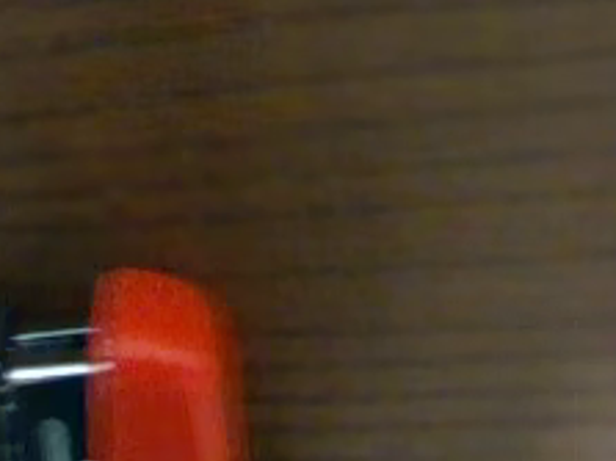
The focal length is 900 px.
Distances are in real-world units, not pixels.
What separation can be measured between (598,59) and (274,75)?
0.028 metres

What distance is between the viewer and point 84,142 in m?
0.082

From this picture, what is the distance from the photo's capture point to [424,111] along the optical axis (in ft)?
0.286

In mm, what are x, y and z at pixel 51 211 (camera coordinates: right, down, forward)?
(-24, -2, 83)

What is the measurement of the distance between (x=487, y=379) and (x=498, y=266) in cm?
1.2

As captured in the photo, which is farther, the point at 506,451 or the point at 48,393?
the point at 506,451

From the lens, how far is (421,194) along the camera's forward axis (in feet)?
0.294

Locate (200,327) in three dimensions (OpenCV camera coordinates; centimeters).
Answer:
(-1.0, 0.9, 8.2)

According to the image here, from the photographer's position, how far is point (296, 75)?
0.084m

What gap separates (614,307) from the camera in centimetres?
9.7

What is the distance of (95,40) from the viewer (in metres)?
0.079

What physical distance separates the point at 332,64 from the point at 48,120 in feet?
0.086

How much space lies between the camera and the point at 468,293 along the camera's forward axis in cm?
9.4

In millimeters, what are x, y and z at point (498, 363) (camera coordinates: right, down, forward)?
(18, 13, 97)

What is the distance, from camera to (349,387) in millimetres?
95

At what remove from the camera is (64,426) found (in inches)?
2.91

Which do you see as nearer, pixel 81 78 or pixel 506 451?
pixel 81 78

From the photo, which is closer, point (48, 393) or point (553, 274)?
point (48, 393)

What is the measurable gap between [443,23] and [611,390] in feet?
0.138
